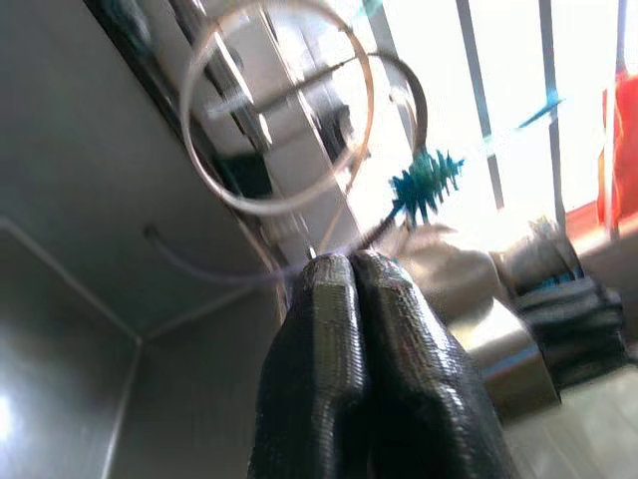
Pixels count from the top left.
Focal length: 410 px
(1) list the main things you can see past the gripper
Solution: metal sink, brush, steel containers, wire loop, red item
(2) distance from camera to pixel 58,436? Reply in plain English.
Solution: Pixel 58,436 sits about 398 millimetres away.
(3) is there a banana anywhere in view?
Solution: no, no banana
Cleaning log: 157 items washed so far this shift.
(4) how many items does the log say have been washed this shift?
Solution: The log says 157 items have been washed.
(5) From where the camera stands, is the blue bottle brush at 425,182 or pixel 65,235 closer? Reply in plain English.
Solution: The blue bottle brush at 425,182 is nearer.
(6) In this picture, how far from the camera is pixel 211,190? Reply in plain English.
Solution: Close to 462 millimetres.
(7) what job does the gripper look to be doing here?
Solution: handling a bottle brush at a sink, likely for cleaning
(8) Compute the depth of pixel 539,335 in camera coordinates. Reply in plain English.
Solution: Roughly 455 millimetres.
